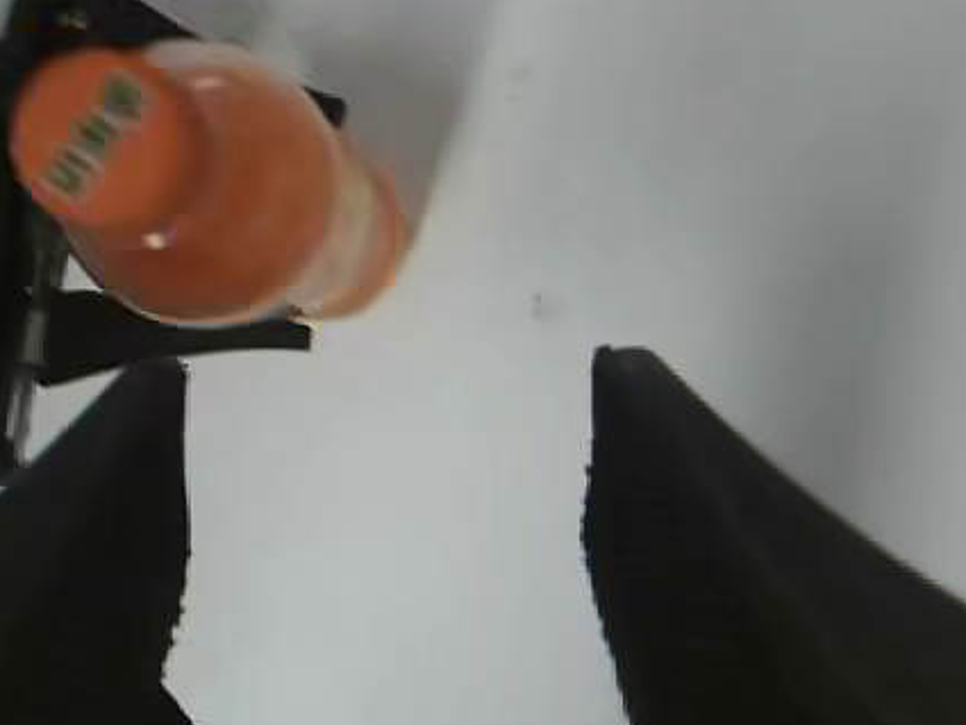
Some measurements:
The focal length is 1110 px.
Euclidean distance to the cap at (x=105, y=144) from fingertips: 8.4 cm
